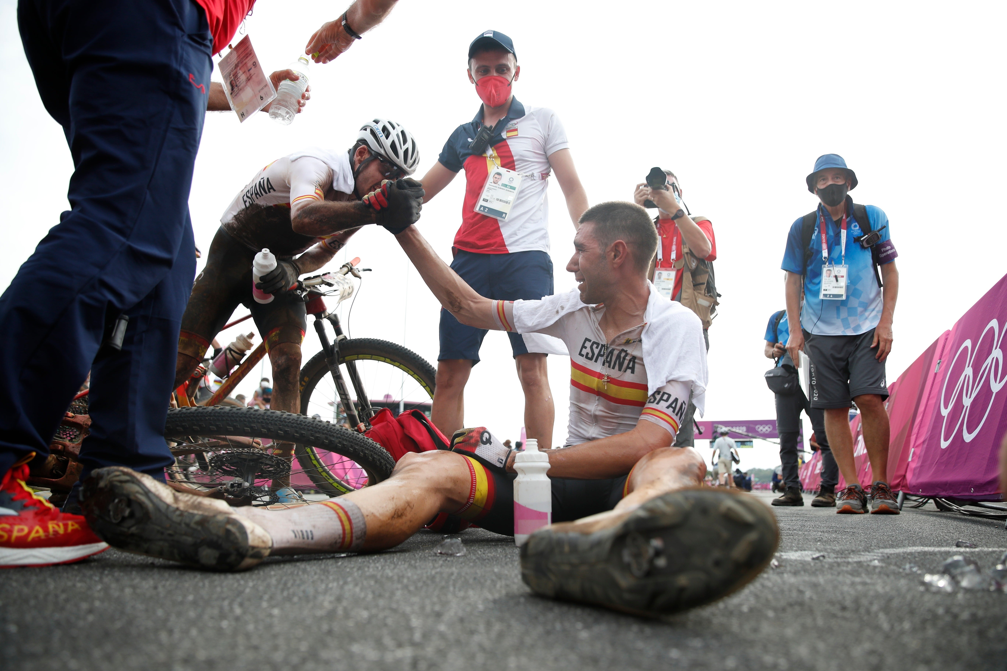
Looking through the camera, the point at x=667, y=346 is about 1.4 m away.
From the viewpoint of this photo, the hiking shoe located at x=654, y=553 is 0.8 m away.
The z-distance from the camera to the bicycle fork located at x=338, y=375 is 2.3 m.
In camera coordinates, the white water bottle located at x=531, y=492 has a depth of 1.3 m.
